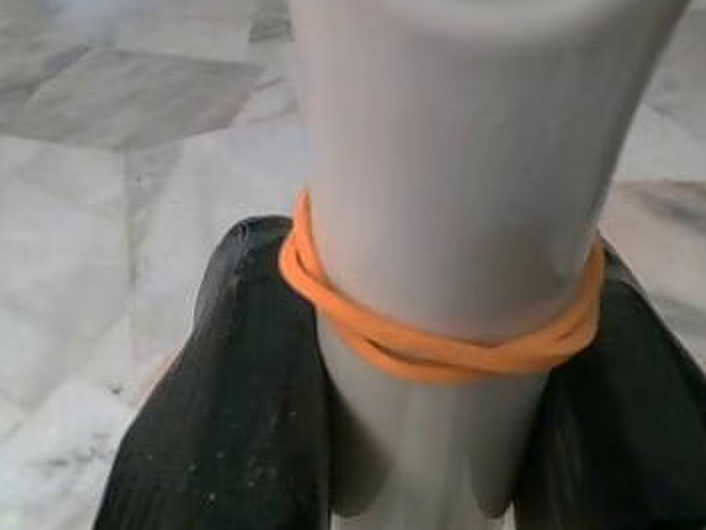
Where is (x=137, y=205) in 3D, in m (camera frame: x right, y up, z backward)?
(-0.330, 0.093, -1.244)

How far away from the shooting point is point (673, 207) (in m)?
1.120

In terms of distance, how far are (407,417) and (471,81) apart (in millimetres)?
28

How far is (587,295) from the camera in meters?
0.065

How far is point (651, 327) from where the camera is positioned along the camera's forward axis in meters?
0.084

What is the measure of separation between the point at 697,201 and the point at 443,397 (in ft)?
3.808

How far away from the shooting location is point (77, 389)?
1.015 metres

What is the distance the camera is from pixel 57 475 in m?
0.935

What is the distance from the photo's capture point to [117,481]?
7.6 cm

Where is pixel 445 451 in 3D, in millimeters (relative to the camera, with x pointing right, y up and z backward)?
(8, -16, -72)

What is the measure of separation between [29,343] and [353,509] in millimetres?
1079

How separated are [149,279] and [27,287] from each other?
0.177 metres

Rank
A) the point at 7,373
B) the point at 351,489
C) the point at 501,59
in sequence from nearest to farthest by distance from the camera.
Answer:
the point at 501,59 → the point at 351,489 → the point at 7,373

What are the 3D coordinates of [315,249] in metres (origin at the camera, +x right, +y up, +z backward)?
(-0.003, 0.001, -0.064)

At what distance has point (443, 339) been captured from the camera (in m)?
0.062

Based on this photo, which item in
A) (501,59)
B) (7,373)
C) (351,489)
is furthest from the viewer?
(7,373)

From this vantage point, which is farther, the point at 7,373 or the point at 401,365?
the point at 7,373

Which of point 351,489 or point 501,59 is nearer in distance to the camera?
point 501,59

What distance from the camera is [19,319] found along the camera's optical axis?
3.630 ft

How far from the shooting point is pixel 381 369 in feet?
0.212
